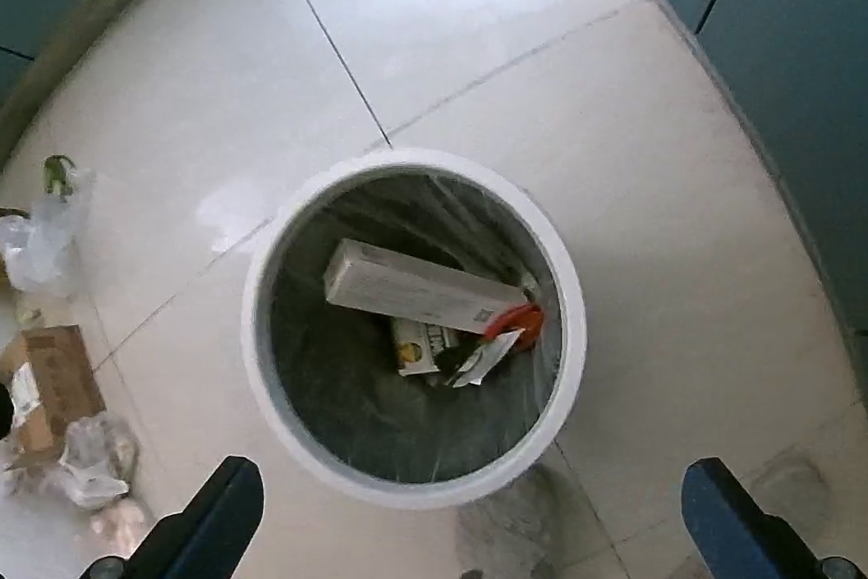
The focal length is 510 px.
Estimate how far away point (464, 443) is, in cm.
41.2
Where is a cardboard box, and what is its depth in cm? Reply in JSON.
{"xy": [48, 376], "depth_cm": 58.9}
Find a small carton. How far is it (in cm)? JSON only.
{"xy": [367, 276], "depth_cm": 38.3}
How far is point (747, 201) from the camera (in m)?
0.503
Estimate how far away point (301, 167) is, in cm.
59.3
